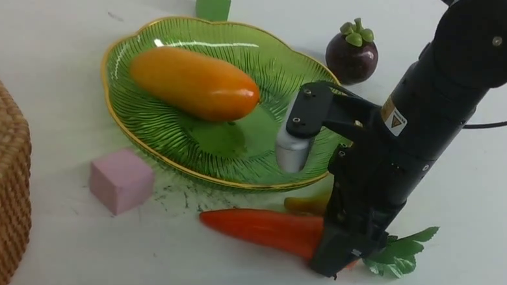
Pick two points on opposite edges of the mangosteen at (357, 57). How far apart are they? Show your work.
Real size ≈ 6.2 cm
Endpoints: (336, 35), (372, 73)
Size in pixels = √((372 − 336)² + (73 − 35)²) = 52 px
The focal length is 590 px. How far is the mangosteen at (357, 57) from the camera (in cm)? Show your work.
Depth = focal length × real size ÷ size in pixels = 590 × 6.2 ÷ 52 = 70.3 cm
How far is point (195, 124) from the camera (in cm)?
57.3
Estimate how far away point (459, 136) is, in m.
0.737
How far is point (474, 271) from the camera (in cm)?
58.6
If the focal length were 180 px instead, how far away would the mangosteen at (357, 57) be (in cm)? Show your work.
Depth = focal length × real size ÷ size in pixels = 180 × 6.2 ÷ 52 = 21.5 cm
